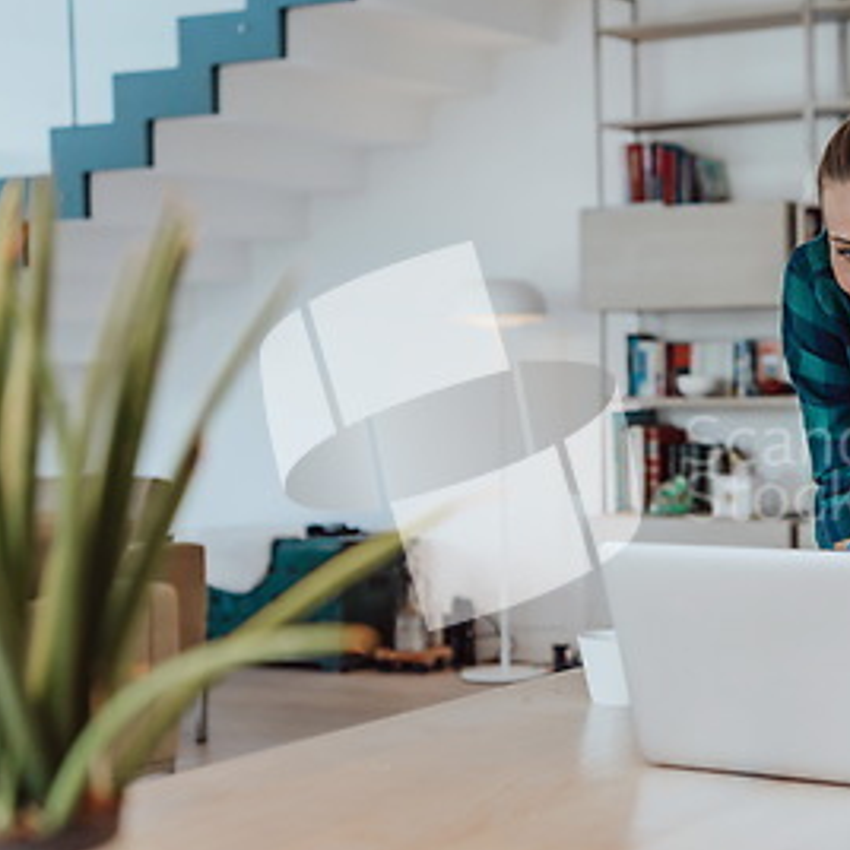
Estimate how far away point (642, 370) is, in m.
7.12
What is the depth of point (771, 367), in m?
6.95
